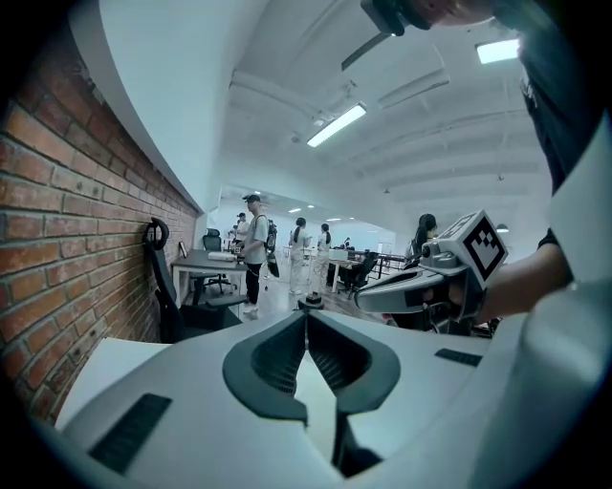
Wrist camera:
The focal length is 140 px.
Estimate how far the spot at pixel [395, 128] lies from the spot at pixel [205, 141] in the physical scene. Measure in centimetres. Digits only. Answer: 306.2
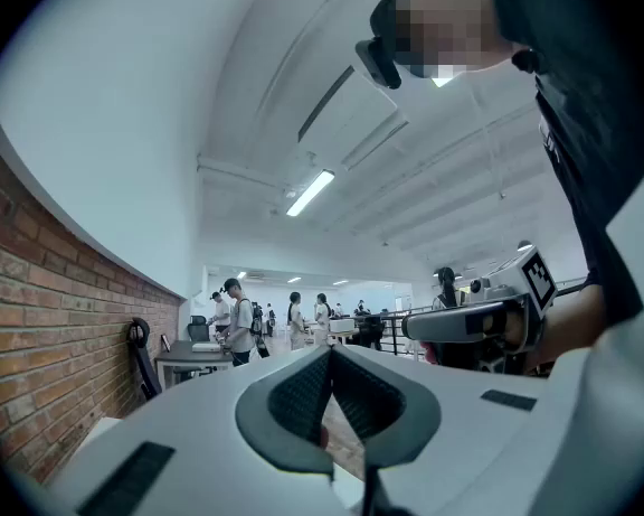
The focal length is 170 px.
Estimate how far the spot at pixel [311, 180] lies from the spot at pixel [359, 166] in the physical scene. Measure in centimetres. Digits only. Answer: 104.5
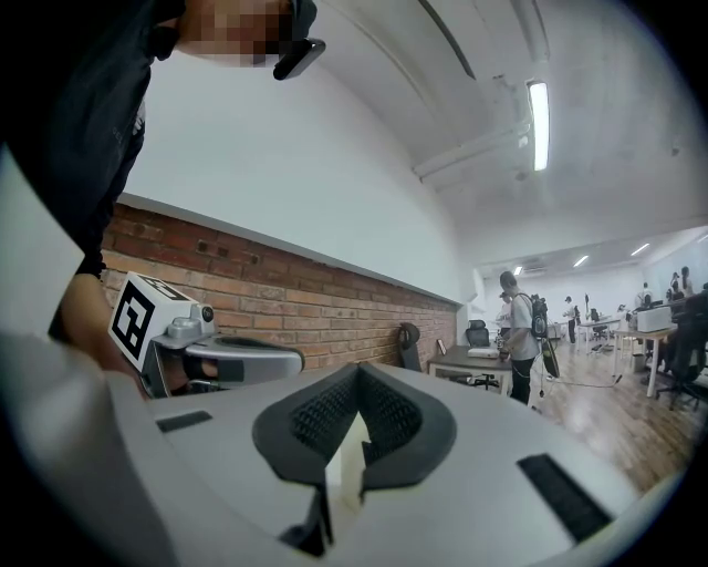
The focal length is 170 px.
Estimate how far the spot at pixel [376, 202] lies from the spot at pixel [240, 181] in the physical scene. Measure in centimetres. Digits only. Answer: 77.7
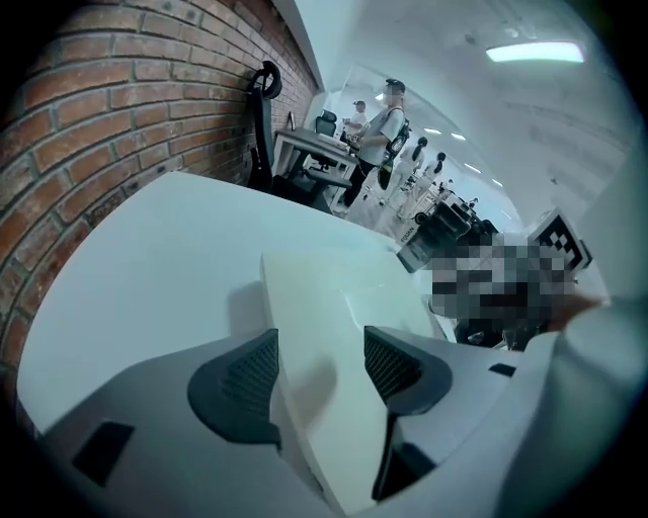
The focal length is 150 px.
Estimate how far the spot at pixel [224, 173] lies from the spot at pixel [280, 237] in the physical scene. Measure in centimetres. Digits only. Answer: 71.7
